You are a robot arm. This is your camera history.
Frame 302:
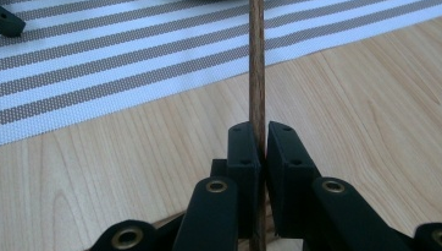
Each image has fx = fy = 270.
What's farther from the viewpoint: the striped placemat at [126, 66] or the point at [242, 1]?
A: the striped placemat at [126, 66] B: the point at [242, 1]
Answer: B: the point at [242, 1]
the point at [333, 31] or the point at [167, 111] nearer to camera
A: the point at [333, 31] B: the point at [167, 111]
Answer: B: the point at [167, 111]
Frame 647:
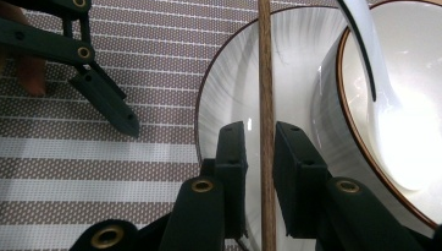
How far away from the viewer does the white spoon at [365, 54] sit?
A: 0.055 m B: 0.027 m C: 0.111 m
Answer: C: 0.111 m
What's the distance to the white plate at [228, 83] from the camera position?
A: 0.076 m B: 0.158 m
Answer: B: 0.158 m
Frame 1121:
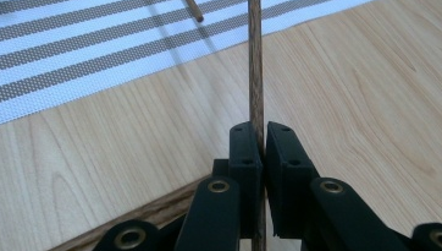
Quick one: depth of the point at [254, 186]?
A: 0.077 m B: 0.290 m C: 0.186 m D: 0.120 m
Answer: A: 0.077 m
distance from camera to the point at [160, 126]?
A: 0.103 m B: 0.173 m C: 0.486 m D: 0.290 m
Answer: B: 0.173 m
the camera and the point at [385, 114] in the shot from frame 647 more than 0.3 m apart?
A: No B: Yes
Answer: A: No
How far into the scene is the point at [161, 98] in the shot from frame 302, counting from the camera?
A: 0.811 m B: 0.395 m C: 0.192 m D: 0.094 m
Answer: C: 0.192 m
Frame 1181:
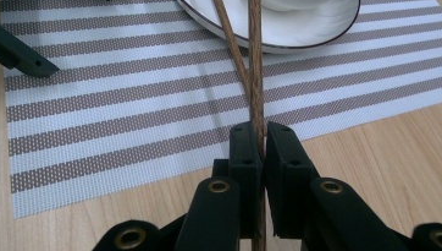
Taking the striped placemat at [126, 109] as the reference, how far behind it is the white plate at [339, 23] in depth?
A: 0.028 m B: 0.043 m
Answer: B: 0.043 m
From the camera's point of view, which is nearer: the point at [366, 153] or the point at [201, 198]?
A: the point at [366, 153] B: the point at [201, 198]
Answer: B: the point at [201, 198]
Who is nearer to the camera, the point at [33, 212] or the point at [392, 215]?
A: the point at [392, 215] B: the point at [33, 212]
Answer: B: the point at [33, 212]
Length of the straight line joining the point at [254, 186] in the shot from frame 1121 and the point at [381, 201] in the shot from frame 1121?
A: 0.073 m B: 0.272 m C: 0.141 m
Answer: C: 0.141 m
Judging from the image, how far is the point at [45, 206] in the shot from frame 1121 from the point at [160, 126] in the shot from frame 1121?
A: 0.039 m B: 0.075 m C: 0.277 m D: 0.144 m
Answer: B: 0.075 m
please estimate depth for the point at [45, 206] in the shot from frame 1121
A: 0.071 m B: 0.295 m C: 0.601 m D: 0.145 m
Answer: D: 0.145 m
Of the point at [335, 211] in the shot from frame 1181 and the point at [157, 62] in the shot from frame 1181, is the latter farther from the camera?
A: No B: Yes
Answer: B: Yes
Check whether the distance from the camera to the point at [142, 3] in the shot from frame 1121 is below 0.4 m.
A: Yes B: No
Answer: A: Yes
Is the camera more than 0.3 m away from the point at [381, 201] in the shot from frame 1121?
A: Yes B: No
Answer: B: No
